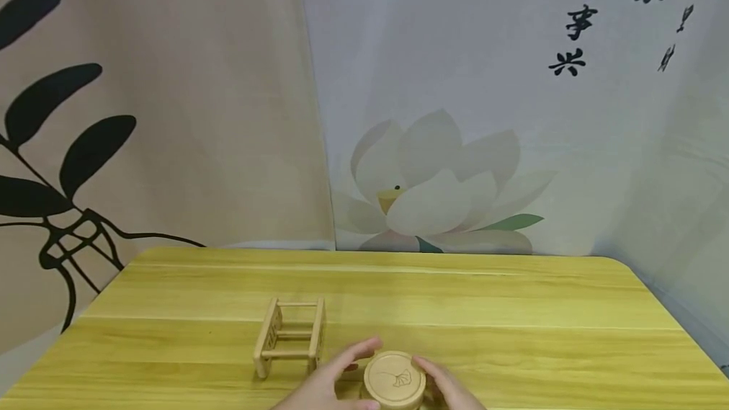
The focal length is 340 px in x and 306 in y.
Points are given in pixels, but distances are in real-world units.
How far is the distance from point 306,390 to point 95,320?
402mm

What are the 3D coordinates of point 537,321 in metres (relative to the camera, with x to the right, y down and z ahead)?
(0.289, 0.215, 0.553)

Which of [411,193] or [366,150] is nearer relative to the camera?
[366,150]

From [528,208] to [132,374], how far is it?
700mm

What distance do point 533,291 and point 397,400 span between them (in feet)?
1.143

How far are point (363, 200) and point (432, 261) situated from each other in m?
0.193

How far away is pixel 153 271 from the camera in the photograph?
26.11 inches

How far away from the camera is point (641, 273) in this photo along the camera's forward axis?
2.128ft

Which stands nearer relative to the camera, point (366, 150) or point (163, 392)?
point (163, 392)

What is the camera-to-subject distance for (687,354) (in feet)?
1.625

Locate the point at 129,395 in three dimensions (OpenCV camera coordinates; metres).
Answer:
(-0.300, 0.271, 0.446)

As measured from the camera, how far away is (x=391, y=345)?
516 mm

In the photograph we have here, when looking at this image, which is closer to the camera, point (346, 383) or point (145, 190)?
point (346, 383)

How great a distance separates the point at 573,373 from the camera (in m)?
0.466

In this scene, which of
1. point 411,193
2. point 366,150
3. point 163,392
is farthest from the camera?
point 411,193

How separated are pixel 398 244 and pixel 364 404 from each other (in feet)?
1.316

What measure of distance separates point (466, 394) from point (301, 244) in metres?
0.438

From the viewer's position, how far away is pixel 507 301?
0.582 m

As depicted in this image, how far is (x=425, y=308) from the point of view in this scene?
57.5cm

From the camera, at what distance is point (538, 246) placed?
697 millimetres

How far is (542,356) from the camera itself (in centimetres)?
49.3

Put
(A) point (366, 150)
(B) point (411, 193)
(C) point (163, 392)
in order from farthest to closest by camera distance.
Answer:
(B) point (411, 193), (A) point (366, 150), (C) point (163, 392)

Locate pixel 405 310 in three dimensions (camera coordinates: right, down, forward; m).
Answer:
(0.071, 0.199, 0.574)
